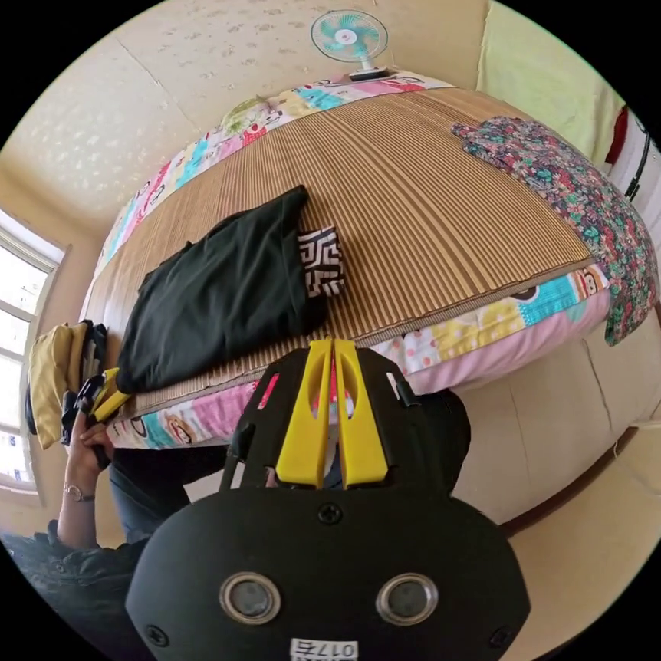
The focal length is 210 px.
(1) The point at (x=182, y=209) or the point at (x=490, y=237): which one is farther away from the camera? Tell me briefly.
Solution: It's the point at (x=182, y=209).
(2) how far away is the point at (x=178, y=215) from the camera in this shot
(Unit: m) Tell me briefly.
Solution: I'd estimate 0.584 m.
(3) whats closer to the camera the point at (x=439, y=167) or the point at (x=321, y=270)
Tell me briefly.
Solution: The nearer one is the point at (x=321, y=270).
(4) Determine whether the point at (x=238, y=512) is located at a distance greater than 0.017 m from the camera.
Solution: Yep.
(5) Can you tell how far the point at (x=392, y=314) is from the camera? (Unit: m) Tell me briefly.
Solution: Around 0.262 m.
